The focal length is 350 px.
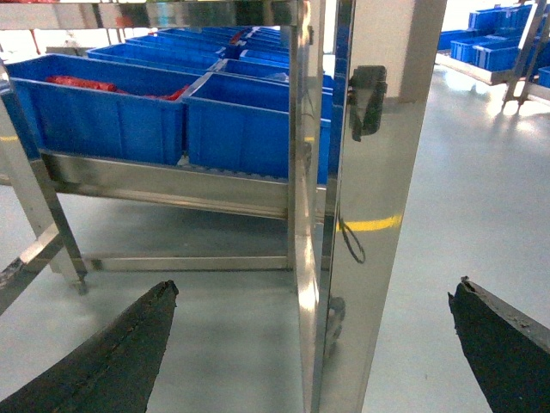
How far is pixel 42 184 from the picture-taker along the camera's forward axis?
746 mm

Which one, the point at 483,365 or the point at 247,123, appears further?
the point at 247,123

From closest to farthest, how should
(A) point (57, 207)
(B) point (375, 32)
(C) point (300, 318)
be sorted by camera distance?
(B) point (375, 32) → (C) point (300, 318) → (A) point (57, 207)

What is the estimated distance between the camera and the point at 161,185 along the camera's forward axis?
865mm

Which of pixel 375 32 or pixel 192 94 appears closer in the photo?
pixel 375 32

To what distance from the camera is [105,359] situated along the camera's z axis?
0.072 meters

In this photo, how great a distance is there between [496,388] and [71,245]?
0.937m

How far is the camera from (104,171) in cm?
84.8

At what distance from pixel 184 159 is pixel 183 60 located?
0.756 m

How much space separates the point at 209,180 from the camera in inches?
33.72

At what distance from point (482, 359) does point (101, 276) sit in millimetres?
1043

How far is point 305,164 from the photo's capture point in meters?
0.742

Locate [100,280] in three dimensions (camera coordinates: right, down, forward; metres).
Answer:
(-0.495, 0.183, 0.948)

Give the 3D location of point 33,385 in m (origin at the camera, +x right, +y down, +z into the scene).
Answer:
(-0.047, 0.033, 0.066)

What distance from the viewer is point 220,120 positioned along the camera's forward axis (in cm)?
83.4

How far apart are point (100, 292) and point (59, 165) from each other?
13.39 inches

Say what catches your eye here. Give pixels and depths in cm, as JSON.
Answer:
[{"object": "steel post", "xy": [378, 198], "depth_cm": 18.4}]

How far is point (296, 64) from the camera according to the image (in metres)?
0.670
